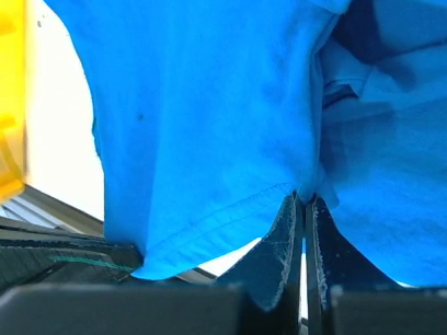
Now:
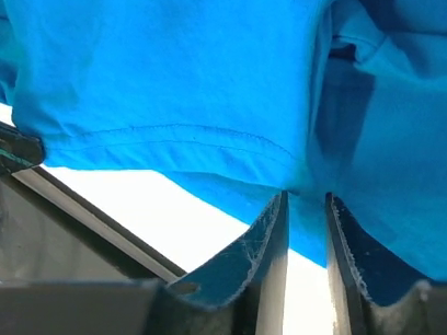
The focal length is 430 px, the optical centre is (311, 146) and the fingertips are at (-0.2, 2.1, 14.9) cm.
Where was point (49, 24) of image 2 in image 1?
[131, 155]
